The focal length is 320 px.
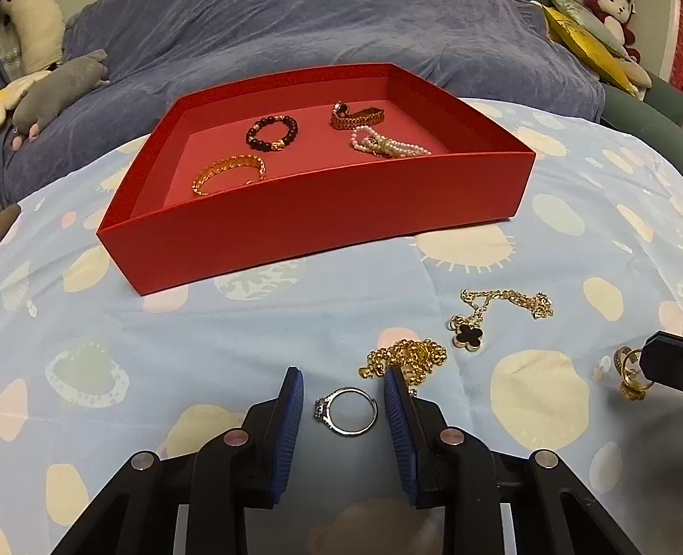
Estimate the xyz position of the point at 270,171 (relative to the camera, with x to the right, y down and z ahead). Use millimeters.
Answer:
(-55, -82, 234)

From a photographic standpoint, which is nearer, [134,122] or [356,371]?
[356,371]

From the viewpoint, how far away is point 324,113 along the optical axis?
0.309 metres

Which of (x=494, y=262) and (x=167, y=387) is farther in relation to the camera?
(x=494, y=262)

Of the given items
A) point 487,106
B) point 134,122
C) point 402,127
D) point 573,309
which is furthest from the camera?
point 134,122

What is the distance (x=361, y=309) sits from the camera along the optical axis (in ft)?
0.485

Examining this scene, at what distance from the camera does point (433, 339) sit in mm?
136

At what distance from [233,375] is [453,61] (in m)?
0.904

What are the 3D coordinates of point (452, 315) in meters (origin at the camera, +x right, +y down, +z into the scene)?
(0.053, 0.017, 0.144)

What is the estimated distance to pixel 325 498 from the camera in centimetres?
9.4

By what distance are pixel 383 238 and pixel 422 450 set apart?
4.91 inches

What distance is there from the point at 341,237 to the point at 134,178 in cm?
14.2

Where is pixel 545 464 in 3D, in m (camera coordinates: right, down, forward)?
(0.051, 0.046, 0.057)

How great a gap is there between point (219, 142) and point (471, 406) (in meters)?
0.305

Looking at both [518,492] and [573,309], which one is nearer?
[518,492]

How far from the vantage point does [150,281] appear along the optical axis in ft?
0.497

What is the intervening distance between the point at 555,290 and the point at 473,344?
70 millimetres

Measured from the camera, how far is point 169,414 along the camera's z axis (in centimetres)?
11.3

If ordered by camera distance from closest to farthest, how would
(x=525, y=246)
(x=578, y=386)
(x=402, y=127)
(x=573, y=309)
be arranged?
(x=578, y=386)
(x=573, y=309)
(x=525, y=246)
(x=402, y=127)

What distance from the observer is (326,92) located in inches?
12.39

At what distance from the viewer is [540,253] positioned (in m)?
0.171

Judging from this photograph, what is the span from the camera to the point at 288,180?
13.3 centimetres

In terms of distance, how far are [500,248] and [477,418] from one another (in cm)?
10.5
